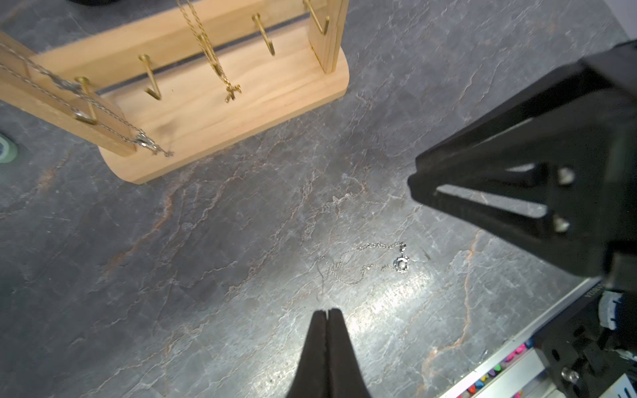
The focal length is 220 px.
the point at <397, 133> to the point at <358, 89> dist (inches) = 2.5
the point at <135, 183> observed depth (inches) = 8.4
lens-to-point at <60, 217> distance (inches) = 8.1
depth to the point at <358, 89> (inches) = 9.9
